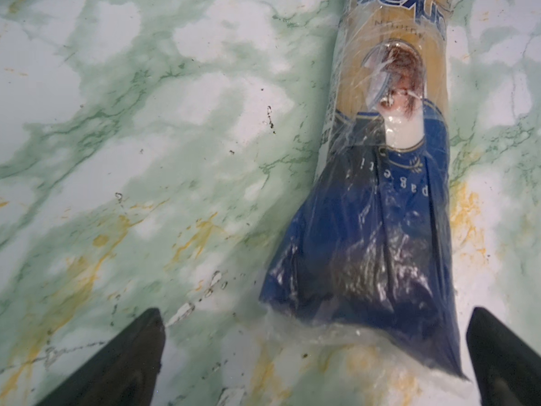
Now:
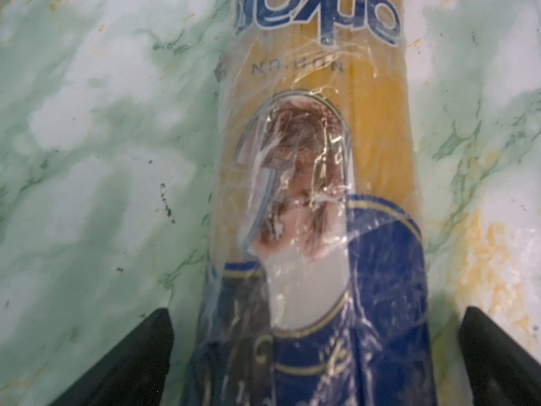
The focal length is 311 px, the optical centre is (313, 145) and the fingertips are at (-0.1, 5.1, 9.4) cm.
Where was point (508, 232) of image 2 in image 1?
[480, 199]
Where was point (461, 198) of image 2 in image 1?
[457, 172]
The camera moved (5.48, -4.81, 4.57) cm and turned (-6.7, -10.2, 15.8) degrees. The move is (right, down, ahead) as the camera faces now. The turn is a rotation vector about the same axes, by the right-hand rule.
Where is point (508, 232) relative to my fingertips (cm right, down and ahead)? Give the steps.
In image 1: (480, 199)
Lens distortion: small
With the camera's turn undone = (480, 199) rotated by (6.7, 10.2, -15.8) degrees = (563, 106)
Disparity in y = 106 - 232 = -126 px
Pixels from centre = 106 - 145 = -39 px
Depth = (focal length * move down - pixels from centre * move ahead) / disparity = (311 * (-4.81) - (-39) * 4.57) / (-126) = (-1495.91 - (-178.23)) / (-126) = -1317.68 / (-126) = 10.5 cm
Right of the camera ~ 6.5 cm
Down from the camera ~ 2.8 cm
Offset = (right, down, depth) - fingertips = (6.5, 2.8, 10.5) - (-0.1, 5.1, 9.4) = (6.6, -2.3, 1.1) cm
If I closed now, would that point be between the fingertips? no
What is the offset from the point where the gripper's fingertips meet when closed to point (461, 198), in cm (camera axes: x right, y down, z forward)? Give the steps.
In image 1: (457, 172)
Lens distortion: small
With the camera's turn undone = (457, 172) rotated by (6.7, 10.2, -15.8) degrees = (528, 84)
Disparity in y = 84 - 198 = -114 px
Pixels from centre = 84 - 145 = -61 px
Depth = (focal length * move down - pixels from centre * move ahead) / disparity = (311 * (-4.81) - (-61) * 4.57) / (-114) = (-1495.91 - (-278.77)) / (-114) = -1217.14 / (-114) = 10.7 cm
Right of the camera = (x - centre x) * depth / focal length = (461 - 313) * 10.7 / 311 = 5.1 cm
Down from the camera = (y - centre y) * depth / focal length = (198 - 145) * 10.7 / 311 = 1.8 cm
Offset = (right, down, depth) - fingertips = (5.1, 1.8, 10.7) - (-0.1, 5.1, 9.4) = (5.2, -3.3, 1.3) cm
If I closed now, would that point be between the fingertips? no
